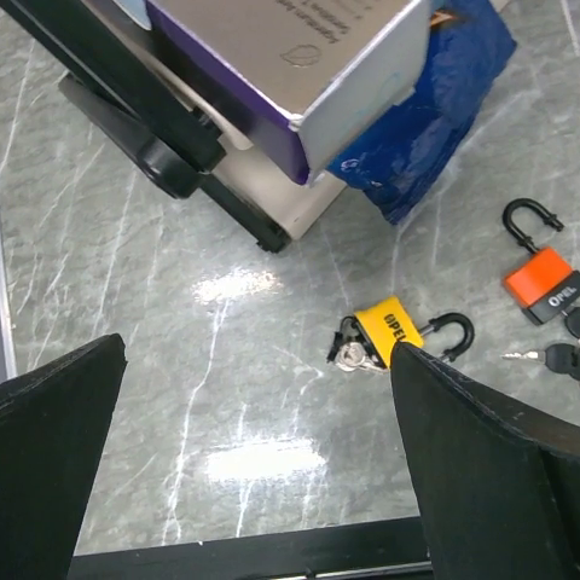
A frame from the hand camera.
The left-right offset of the rack at pixel x=169, y=156 with respect to the end effector is 32 mm left.
Compared with the fingertips, the yellow padlock at pixel x=389, y=329 sits off to the side by 88 mm right.
Compared with the fingertips, the blue chip bag at pixel x=433, y=109 sits off to the side by 110 mm right.
The orange padlock at pixel x=543, y=288 lies to the gripper's right.
